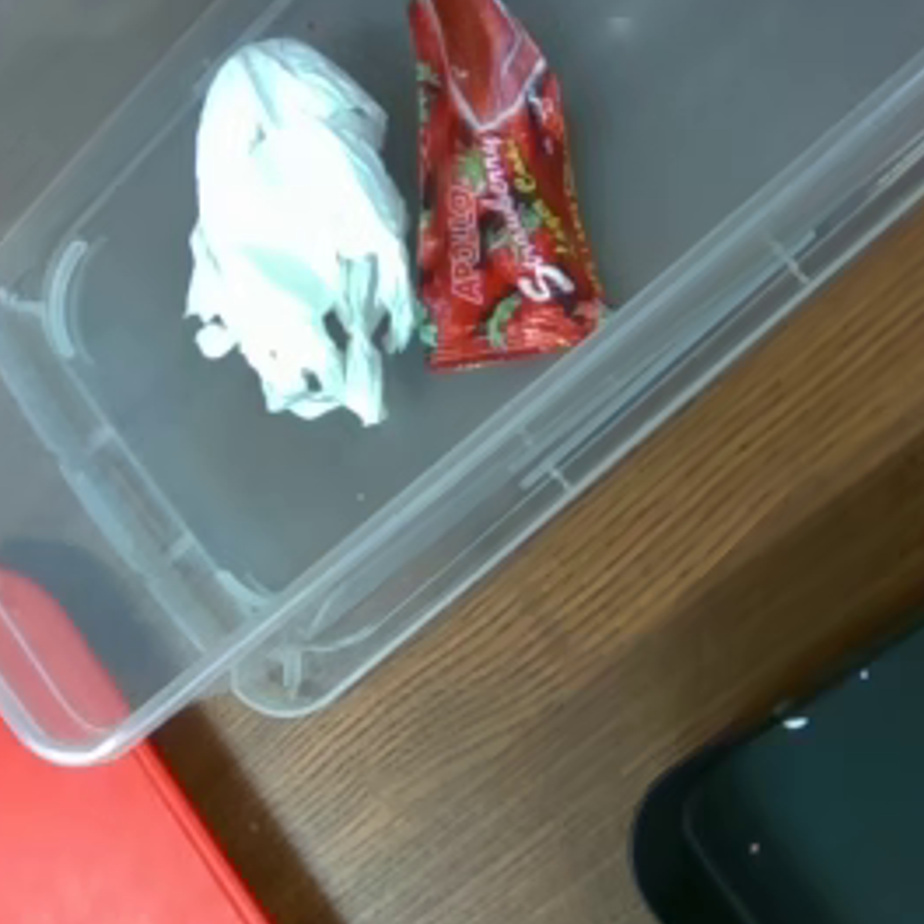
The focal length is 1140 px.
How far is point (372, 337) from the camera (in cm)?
33.5
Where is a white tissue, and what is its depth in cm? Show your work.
Pixel: (299, 218)
Edge pixels: (297, 410), (317, 54)
Span in pixels = sqrt((317 - 297)^2 + (410 - 54)^2) = 357 px
True span: about 9.9 cm
Distance from the camera = focal length * true span / span in pixels = 1140 * 9.9 / 357 = 31.6 cm
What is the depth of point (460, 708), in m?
0.34
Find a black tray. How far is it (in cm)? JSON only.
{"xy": [796, 852], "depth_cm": 30.5}
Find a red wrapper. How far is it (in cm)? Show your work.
Pixel: (509, 278)
Edge pixels: (421, 138), (562, 116)
Span in pixels = sqrt((562 - 421)^2 + (138 - 116)^2) = 143 px
True span: about 4.0 cm
Distance from the camera = focal length * true span / span in pixels = 1140 * 4.0 / 143 = 31.9 cm
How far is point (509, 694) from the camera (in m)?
0.33
